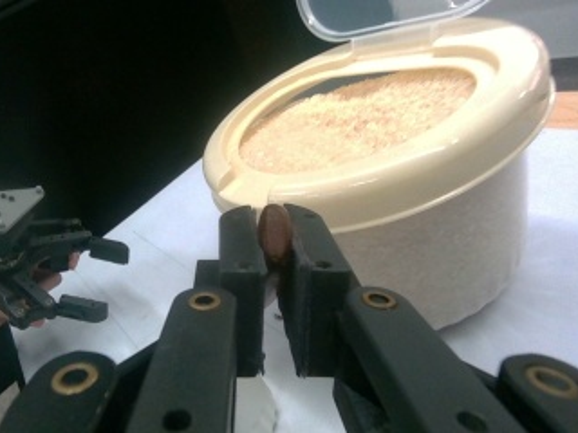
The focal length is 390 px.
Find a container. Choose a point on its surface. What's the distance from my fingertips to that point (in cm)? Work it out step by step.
Where the fingertips would meet: pixel (263, 238), depth ≈ 11.2 cm
Container: pixel (418, 202), depth ≈ 17.0 cm
Forward = object depth - fingertip depth = 17.0 - 11.2 = 5.8 cm
Right of the fingertips ≈ 7.2 cm
Down from the fingertips ≈ -1.2 cm
Total distance = sqrt(forward^2 + right^2 + down^2) = sqrt(5.8^2 + 7.2^2 + (-1.2)^2) = 9.3 cm
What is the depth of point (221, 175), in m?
0.23
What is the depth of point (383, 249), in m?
0.20
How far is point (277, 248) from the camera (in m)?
0.10
